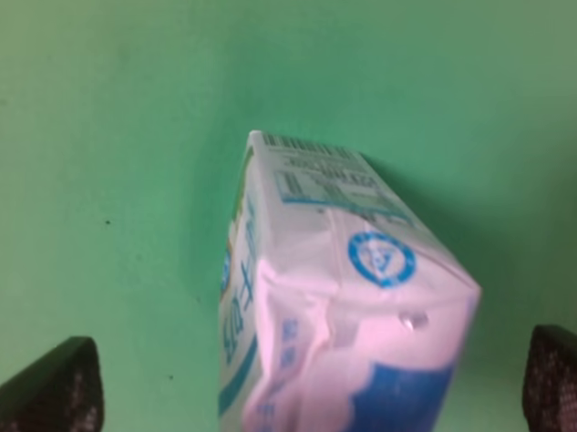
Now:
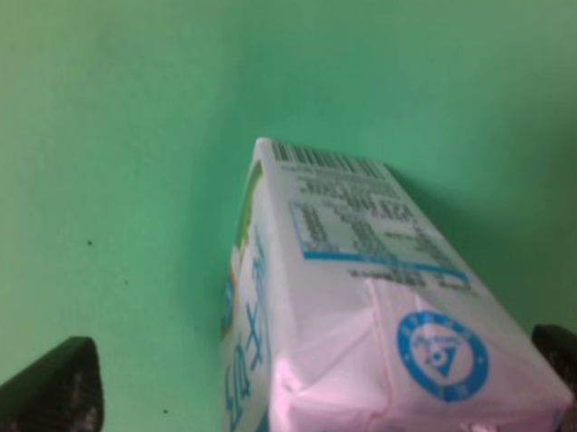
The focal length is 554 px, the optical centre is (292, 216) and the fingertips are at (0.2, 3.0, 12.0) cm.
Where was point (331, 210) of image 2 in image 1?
[308, 176]
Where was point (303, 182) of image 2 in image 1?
[286, 159]
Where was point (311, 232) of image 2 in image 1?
[290, 188]
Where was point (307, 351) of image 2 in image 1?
[281, 255]
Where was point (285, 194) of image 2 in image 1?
[271, 165]
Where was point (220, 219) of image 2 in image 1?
[219, 202]
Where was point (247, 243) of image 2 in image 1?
[241, 213]
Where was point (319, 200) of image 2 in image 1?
[299, 170]
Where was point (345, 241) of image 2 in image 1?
[316, 194]
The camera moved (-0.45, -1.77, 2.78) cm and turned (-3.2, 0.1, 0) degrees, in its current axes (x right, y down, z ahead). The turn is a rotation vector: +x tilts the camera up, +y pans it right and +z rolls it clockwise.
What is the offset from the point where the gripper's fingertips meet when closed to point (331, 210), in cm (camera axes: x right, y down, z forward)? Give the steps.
Match in image 1: (308, 176)
Lens distortion: small
With the camera's turn undone = (308, 176) rotated by (3.2, -0.1, 0) degrees = (307, 145)
Parallax in y = 145 - 210 = -65 px
Pixels from centre = 145 - 216 = -71 px
Depth = (focal length × move down - pixels from centre × move ahead) / parallax = (554 × (-1.77) - (-71) × 2.78) / (-65) = (-980.58 - (-197.38)) / (-65) = -783.2 / (-65) = 12.0 cm
Right of the camera = (x - centre x) × depth / focal length = (331 - 292) × 12.0 / 554 = 0.8 cm
Down from the camera = (y - centre y) × depth / focal length = (210 - 216) × 12.0 / 554 = -0.1 cm
Offset = (right, down, depth) - fingertips = (0.8, -0.1, 12.0) - (0.2, 3.0, 12.0) = (0.6, -3.1, 0.0) cm
Between the fingers? no
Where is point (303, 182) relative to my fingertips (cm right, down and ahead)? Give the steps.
Match in image 1: (286, 159)
Lens distortion: small
With the camera's turn undone = (286, 159) rotated by (3.2, -0.1, 0) degrees = (285, 128)
Parallax in y = 128 - 182 = -54 px
Pixels from centre = 128 - 216 = -88 px
Depth = (focal length × move down - pixels from centre × move ahead) / parallax = (554 × (-1.77) - (-88) × 2.78) / (-54) = (-980.58 - (-244.64)) / (-54) = -735.94 / (-54) = 13.6 cm
Right of the camera = (x - centre x) × depth / focal length = (303 - 292) × 13.6 / 554 = 0.3 cm
Down from the camera = (y - centre y) × depth / focal length = (182 - 216) × 13.6 / 554 = -0.8 cm
Offset = (right, down, depth) - fingertips = (0.3, -0.8, 13.6) - (0.2, 3.0, 12.0) = (0.1, -3.8, 1.6) cm
Between the fingers? no
